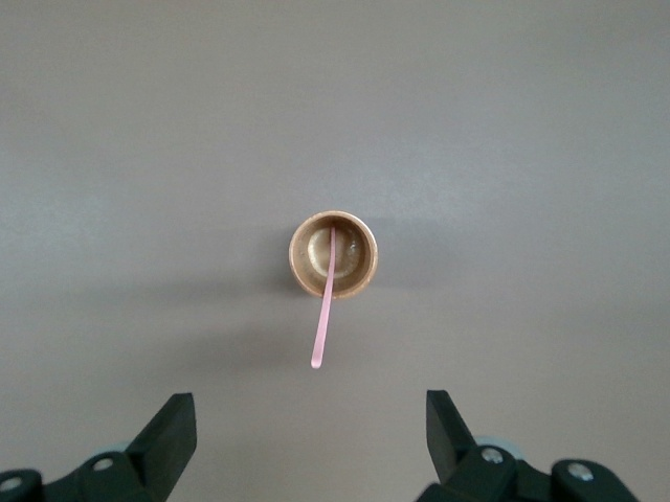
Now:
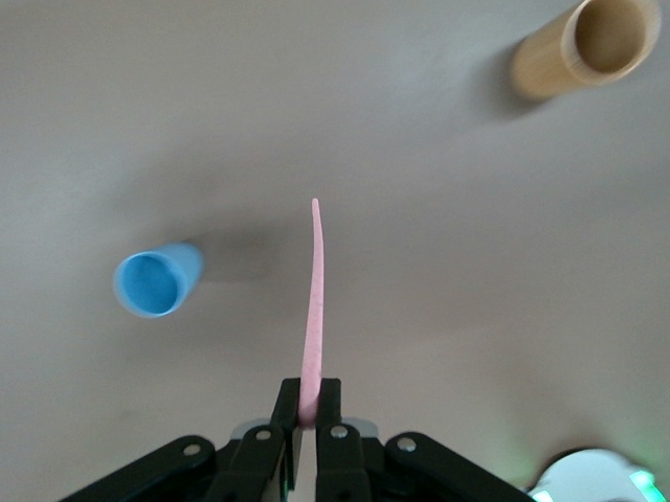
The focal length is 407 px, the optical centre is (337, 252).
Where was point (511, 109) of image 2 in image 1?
[291, 291]
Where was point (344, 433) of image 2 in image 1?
on the gripper
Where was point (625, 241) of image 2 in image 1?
[396, 457]
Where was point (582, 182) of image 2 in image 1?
[356, 383]
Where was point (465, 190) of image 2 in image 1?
[231, 362]
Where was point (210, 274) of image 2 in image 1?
out of view
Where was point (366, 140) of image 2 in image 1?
[139, 286]
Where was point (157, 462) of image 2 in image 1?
on the gripper
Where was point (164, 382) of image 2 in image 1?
out of view
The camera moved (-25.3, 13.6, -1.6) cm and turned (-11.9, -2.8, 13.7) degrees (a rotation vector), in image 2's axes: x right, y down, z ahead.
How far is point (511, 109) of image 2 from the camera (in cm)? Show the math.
Match in image 1: (291, 291)
Lens distortion: small
With the camera's turn undone = (291, 291) rotated by (11.9, 2.8, -13.7) degrees = (311, 214)
Parallax in x = 311 - 511 = -200 px
Pixels from centre = 311 - 337 = -26 px
Depth = (focal length * move right - pixels from centre * move ahead) / parallax = (407 * (-25.3) - (-26) * (-1.6)) / (-200) = (-10297.1 - 41.6) / (-200) = -10338.7 / (-200) = 51.7 cm
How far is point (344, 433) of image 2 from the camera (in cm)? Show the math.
Match in image 1: it moves with the camera, so can't triangulate
Depth: about 11.6 cm
